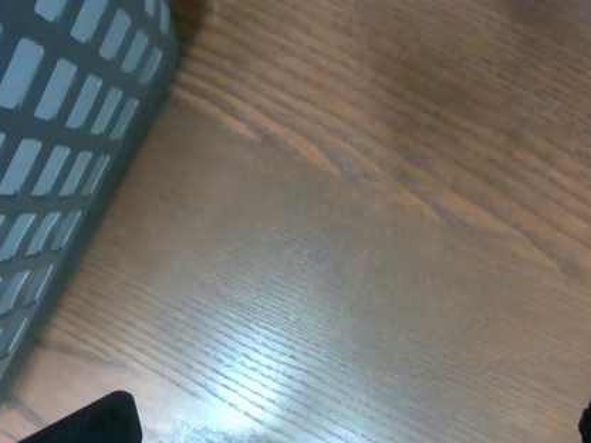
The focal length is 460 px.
In 3D, how far are the fingertips from the grey slatted basket at [34, 77]? No need to be exact.
Answer:
0.18 m
